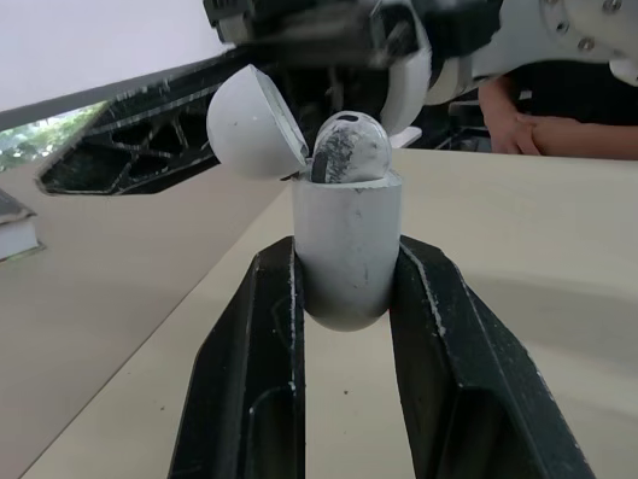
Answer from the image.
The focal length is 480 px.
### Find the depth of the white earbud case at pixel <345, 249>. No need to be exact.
Maybe 8 cm.

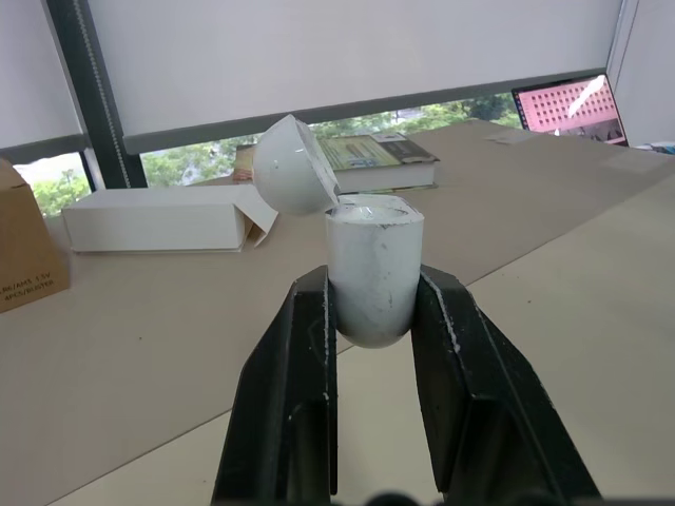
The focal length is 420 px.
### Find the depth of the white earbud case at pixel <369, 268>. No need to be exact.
Maybe 8 cm.

